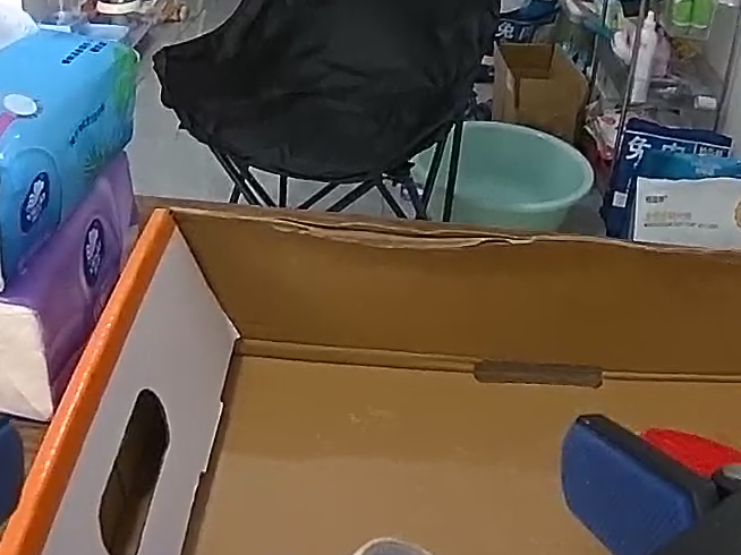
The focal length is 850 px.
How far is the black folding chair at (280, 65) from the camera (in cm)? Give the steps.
Actual size: about 54.3 cm
Opposite edges: (160, 47), (473, 95)
Size in pixels = sqrt((473 - 160)^2 + (95 - 47)^2) = 317 px
Distance = focal length * actual size / size in pixels = 850 * 54.3 / 317 = 145.6 cm
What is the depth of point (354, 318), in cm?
34.8
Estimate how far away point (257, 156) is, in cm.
136.7
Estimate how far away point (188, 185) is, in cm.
207.7
